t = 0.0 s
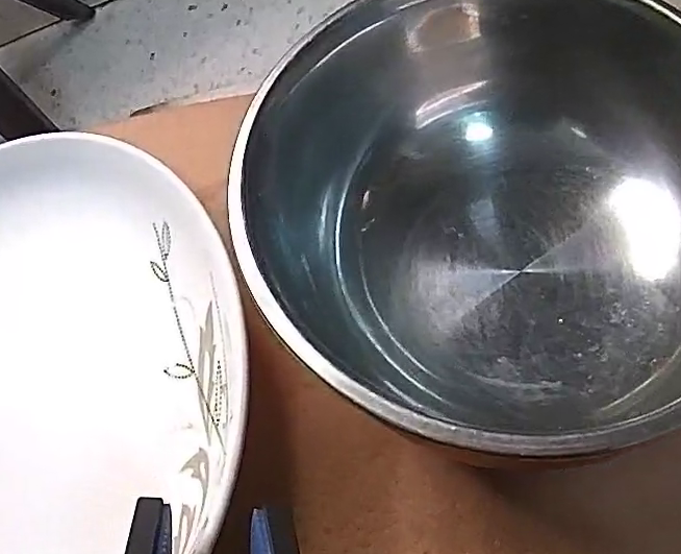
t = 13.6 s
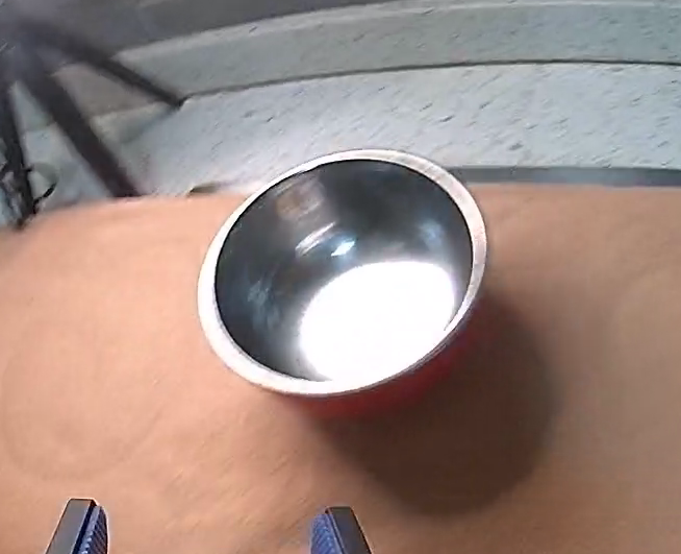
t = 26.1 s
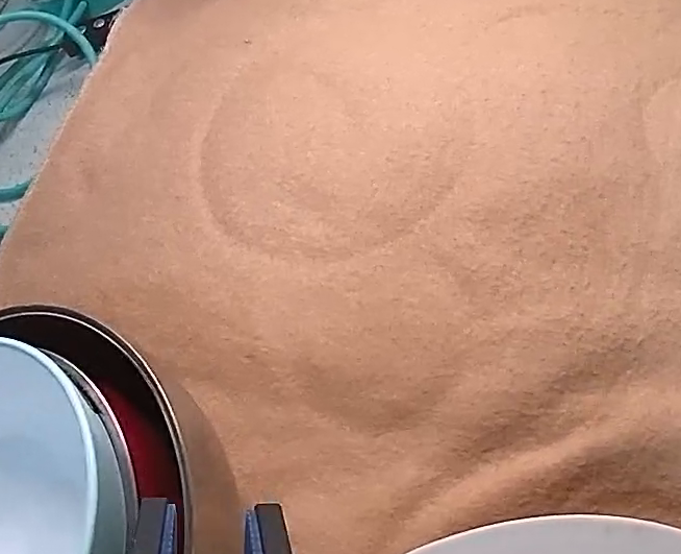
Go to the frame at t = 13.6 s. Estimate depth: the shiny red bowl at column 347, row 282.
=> about 28.0 cm
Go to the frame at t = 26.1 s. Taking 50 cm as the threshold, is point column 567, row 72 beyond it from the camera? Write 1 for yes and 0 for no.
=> 0
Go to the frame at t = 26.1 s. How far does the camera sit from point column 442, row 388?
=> about 20.4 cm
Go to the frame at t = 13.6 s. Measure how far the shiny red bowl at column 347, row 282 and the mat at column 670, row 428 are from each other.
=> about 15.0 cm
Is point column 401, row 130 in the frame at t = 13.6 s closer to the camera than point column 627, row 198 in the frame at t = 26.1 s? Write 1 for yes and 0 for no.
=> 0
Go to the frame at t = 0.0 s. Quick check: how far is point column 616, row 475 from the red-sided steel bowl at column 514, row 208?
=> about 6.6 cm
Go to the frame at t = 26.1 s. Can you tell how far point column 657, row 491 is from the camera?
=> about 17.1 cm
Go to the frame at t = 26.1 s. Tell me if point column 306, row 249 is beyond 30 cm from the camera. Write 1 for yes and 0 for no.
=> 0
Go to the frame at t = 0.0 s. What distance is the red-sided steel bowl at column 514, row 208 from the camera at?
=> about 15.1 cm
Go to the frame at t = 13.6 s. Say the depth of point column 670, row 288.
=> about 25.9 cm
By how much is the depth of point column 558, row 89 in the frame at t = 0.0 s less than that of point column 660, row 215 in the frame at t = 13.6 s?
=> 13.8 cm
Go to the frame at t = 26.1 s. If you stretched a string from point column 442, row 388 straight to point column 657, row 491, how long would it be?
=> about 7.8 cm
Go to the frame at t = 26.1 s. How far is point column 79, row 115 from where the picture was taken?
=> about 30.3 cm
